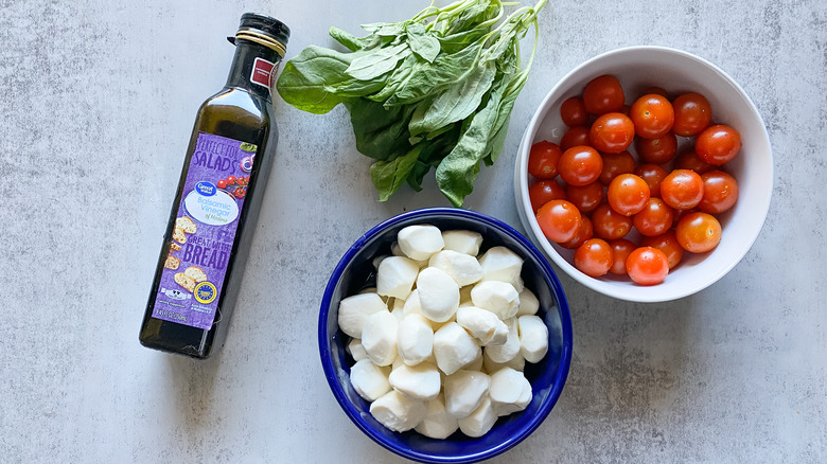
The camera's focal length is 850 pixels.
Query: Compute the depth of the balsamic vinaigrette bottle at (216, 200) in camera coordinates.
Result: ~532 mm
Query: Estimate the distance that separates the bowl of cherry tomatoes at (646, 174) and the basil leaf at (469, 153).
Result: ~122 mm
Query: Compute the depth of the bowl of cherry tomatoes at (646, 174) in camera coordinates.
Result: ~549 mm
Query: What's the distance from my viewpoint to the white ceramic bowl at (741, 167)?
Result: ~546 mm
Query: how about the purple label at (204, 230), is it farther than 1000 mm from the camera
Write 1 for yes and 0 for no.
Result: 0
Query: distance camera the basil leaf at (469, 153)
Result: ~515 mm
